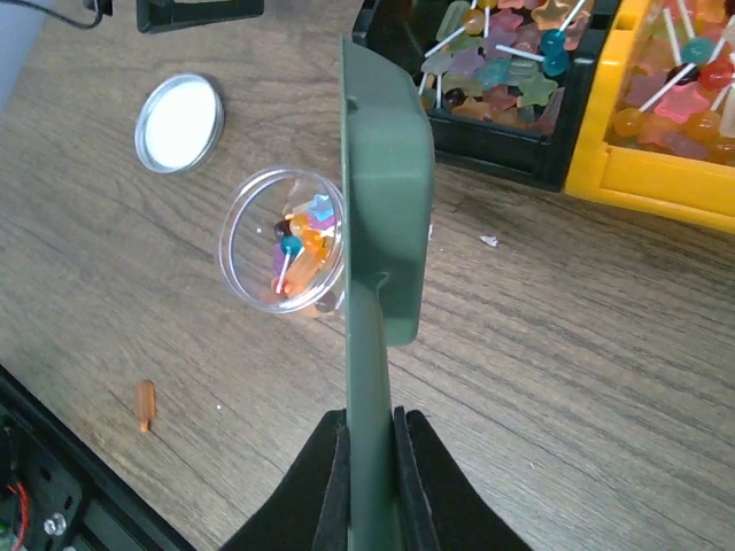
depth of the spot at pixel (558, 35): 26cm
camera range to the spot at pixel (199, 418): 32cm
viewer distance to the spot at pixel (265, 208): 33cm
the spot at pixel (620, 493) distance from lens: 22cm
